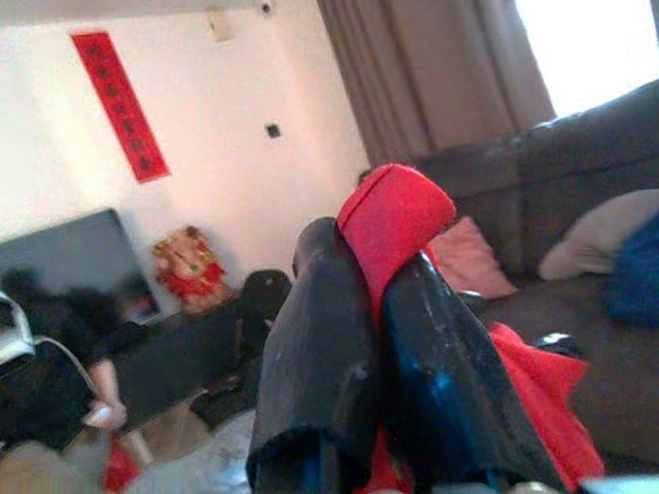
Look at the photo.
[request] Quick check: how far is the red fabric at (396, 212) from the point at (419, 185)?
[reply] 6 mm.
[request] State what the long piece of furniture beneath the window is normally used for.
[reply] It is a sofa, normally used for sitting or lounging on.
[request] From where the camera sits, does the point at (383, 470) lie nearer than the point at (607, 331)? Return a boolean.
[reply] True
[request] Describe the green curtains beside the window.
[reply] The curtains are brown, not green.
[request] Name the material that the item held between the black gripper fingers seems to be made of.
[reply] Red fabric.
